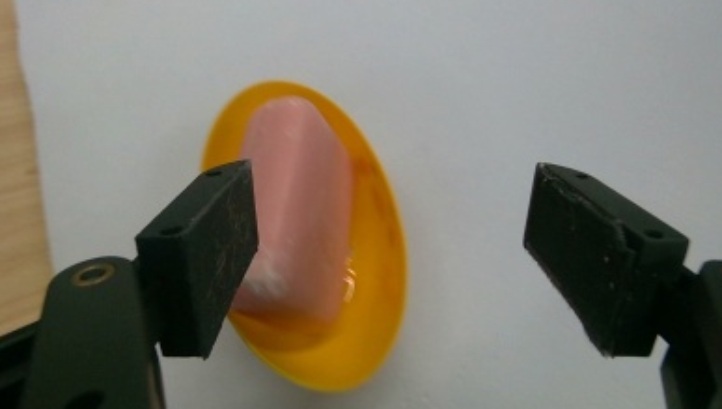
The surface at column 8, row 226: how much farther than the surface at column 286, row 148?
7.2 centimeters, approximately.
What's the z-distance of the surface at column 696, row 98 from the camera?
Its depth is about 27.1 centimeters.
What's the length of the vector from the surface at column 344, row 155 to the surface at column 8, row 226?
Approximately 18.5 centimeters.
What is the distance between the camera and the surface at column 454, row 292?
Its depth is about 20.0 centimeters.
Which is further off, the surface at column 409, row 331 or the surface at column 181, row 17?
My answer is the surface at column 181, row 17.
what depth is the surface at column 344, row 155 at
The depth is 17.5 centimeters.
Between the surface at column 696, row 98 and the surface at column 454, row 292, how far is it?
Roughly 22.8 centimeters in a straight line.
